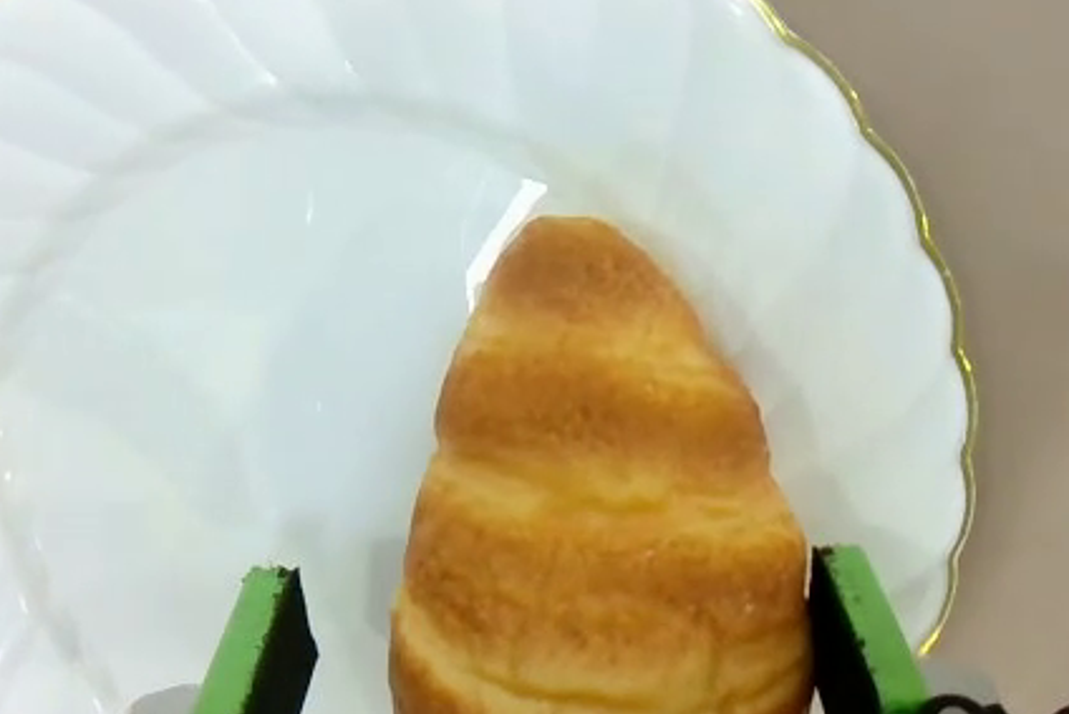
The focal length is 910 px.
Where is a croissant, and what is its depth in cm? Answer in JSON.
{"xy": [596, 566], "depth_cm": 11.3}
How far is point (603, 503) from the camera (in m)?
0.117
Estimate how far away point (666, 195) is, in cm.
13.9
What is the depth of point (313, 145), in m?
0.146
